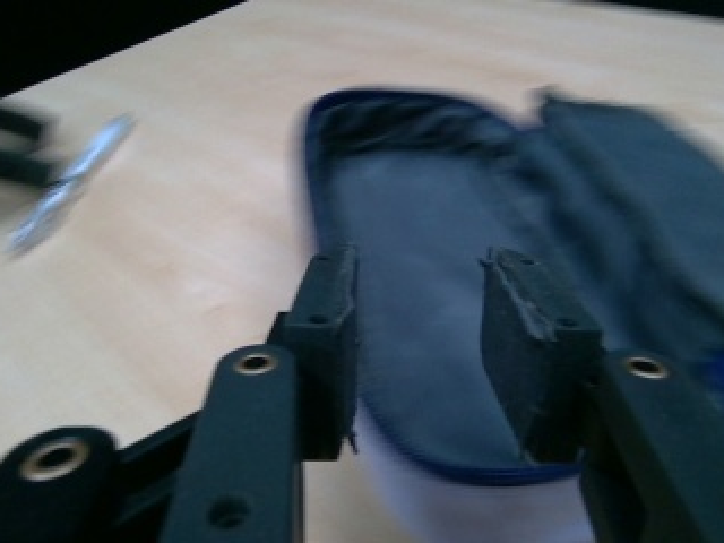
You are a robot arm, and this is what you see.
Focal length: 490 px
Question: Of pixel <268, 141> and pixel <591, 32>, which sits deeper in the scene?
Answer: pixel <591, 32>

Question: Which object, pixel <573, 66> or pixel <211, 182>, has more distance to the camera?
Answer: pixel <573, 66>

Question: whats closer to the camera pixel <186, 254> or pixel <53, 89>
Answer: pixel <186, 254>

Question: What's the z-distance of pixel <66, 152> from the camera?
Answer: approximately 0.356m

Question: I want to know how far pixel <268, 141> is from pixel <591, 32>.
Answer: approximately 0.299m

